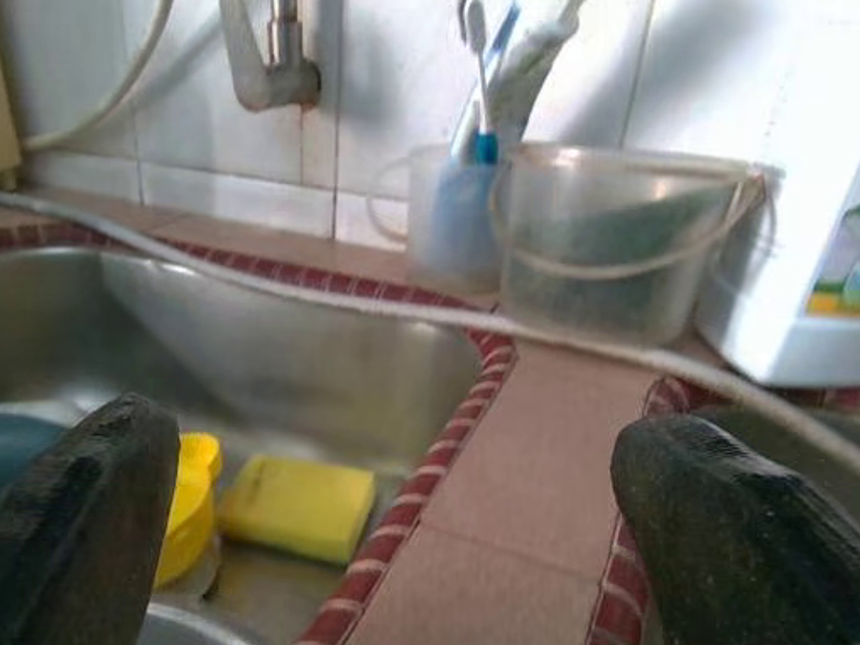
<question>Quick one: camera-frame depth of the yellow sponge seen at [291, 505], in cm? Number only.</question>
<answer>44.7</answer>
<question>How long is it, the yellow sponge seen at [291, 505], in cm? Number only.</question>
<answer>9.5</answer>
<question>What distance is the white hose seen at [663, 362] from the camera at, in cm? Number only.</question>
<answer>33.0</answer>
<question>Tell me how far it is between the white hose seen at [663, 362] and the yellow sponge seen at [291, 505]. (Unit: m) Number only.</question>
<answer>0.239</answer>
